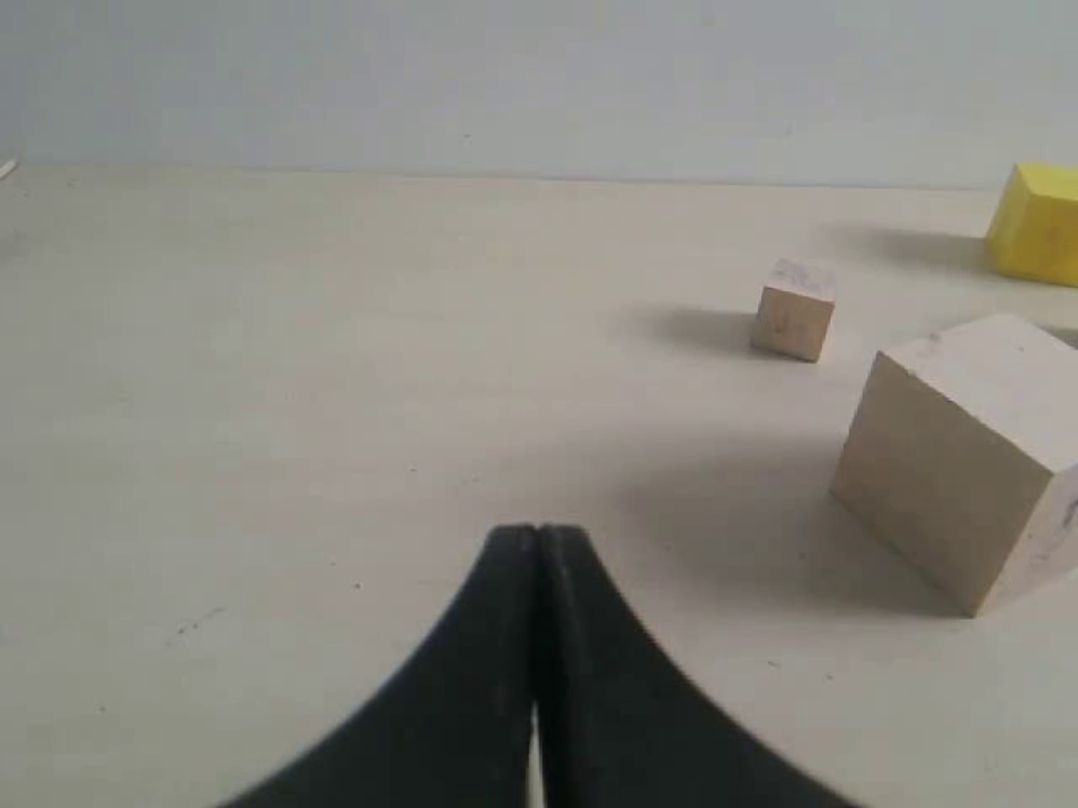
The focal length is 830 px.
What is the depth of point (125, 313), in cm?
48.1
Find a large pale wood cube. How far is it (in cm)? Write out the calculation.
Location: (964, 460)
Endpoints: (955, 327), (955, 601)
Apparent span = 601 − 327 = 274 px
Physical span ≈ 11.3 cm
Depth = focal length × physical span / apparent span = 830 × 11.3 / 274 = 34.2 cm
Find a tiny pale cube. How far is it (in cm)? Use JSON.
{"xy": [792, 307], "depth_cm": 46.0}
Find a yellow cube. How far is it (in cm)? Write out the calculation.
Location: (1036, 224)
Endpoints: (1031, 162), (1031, 280)
Apparent span = 280 − 162 = 118 px
Physical span ≈ 8.2 cm
Depth = focal length × physical span / apparent span = 830 × 8.2 / 118 = 57.7 cm
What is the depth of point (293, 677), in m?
0.297
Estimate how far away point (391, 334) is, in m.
0.476
